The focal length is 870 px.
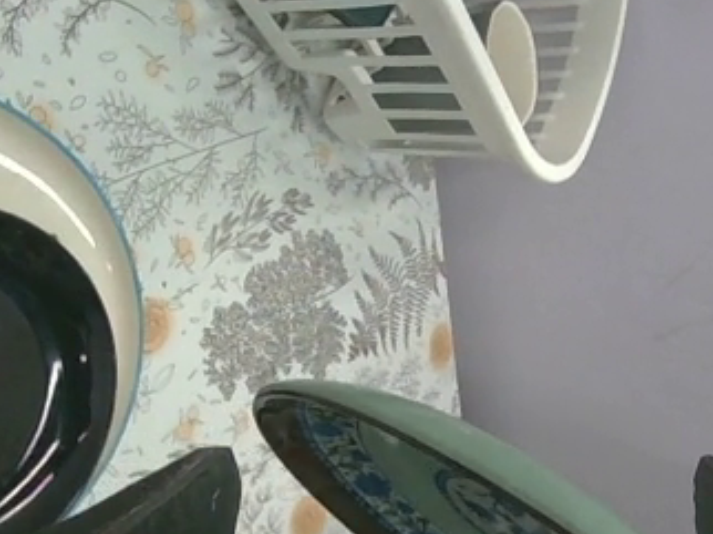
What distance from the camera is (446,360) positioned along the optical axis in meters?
0.77

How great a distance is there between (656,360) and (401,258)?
23.5cm

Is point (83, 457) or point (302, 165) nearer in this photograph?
point (83, 457)

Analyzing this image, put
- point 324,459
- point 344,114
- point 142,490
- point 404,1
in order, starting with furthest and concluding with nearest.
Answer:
1. point 344,114
2. point 404,1
3. point 324,459
4. point 142,490

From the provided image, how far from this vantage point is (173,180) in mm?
510

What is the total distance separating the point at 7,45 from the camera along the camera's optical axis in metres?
0.43

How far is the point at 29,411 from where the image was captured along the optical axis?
38.1 cm

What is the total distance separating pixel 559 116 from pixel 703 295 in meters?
0.20

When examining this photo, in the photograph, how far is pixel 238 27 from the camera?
55.1 centimetres

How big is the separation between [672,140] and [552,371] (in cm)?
23.1

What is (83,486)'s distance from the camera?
1.297 feet

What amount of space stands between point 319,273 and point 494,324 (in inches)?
9.39

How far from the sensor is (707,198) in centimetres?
66.5

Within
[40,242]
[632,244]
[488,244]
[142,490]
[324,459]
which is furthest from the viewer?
[488,244]

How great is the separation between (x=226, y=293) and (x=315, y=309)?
0.09 m

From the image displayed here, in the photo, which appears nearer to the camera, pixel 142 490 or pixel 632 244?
pixel 142 490

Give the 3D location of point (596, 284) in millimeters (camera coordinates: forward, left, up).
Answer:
(733, -207, -15)

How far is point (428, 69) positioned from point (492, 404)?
1.323ft

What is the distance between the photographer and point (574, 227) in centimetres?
73.3

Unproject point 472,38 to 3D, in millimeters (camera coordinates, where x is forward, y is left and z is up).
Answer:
(454, -60, 116)

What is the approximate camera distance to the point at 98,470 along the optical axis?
1.367 feet

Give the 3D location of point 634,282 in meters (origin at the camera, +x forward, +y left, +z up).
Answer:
(0.713, -0.234, -0.012)

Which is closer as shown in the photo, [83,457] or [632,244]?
[83,457]
